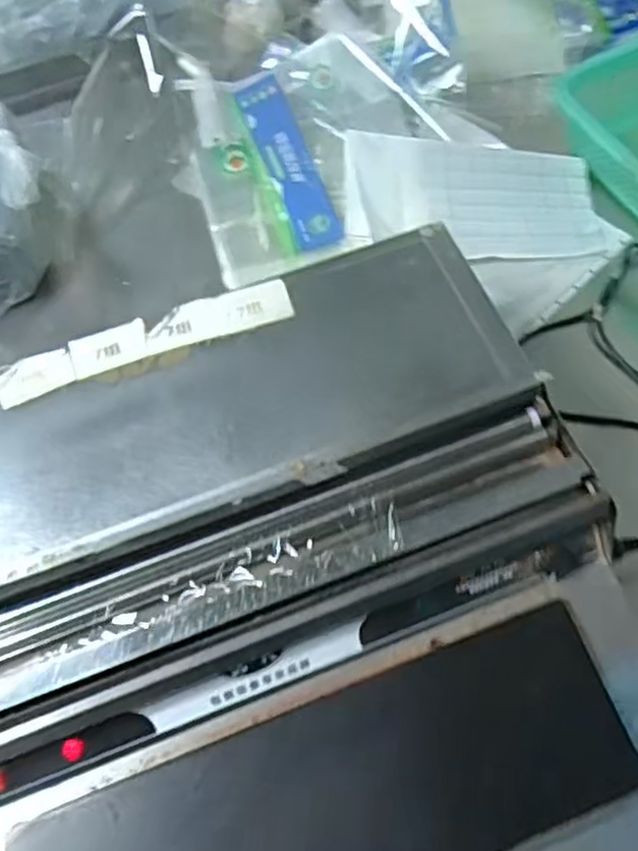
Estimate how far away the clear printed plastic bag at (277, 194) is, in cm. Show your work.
Endpoints: (235, 83), (296, 269)
Real span ≈ 22.9 cm
Span in the image = √((296 - 235)² + (269 - 83)²) = 196 px
Focal length ≈ 700 px
Distance = focal length × real span / span in the image = 700 × 22.9 / 196 = 81.8 cm
